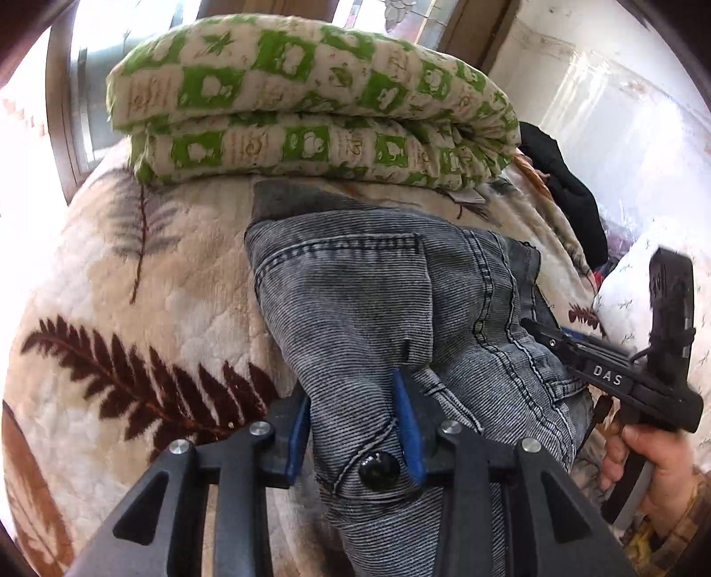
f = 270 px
[INFO] lens-to-black button @ (x=379, y=470) distance: 3.1 inches.
[INFO] lens-to-pants @ (x=377, y=311) distance: 4.8 inches.
[INFO] lens-to-green checked quilt @ (x=311, y=97) distance: 6.5 inches.
[INFO] lens-to-leaf-print blanket @ (x=133, y=311) distance: 4.9 inches.
[INFO] lens-to-pixel (x=217, y=170) distance: 7.6 inches.
